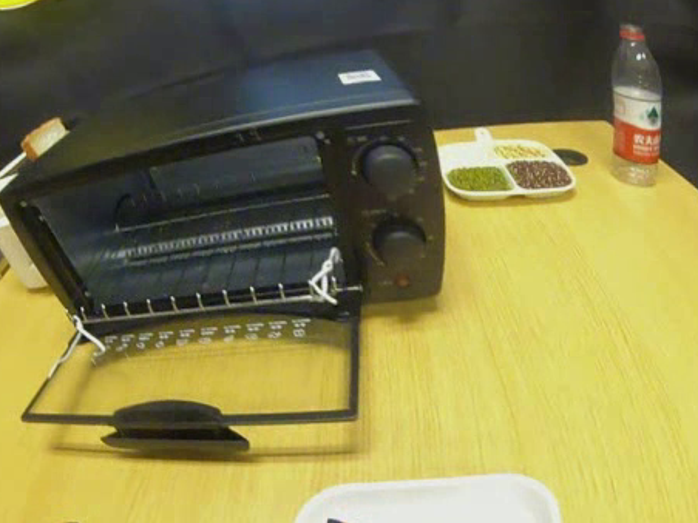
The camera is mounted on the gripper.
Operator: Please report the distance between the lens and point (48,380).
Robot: Relative to the camera, point (48,380) sits at a depth of 38.1 cm.
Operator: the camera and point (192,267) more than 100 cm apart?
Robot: no
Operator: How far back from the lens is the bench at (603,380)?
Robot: The distance from the camera to the bench at (603,380) is 32.7 cm.
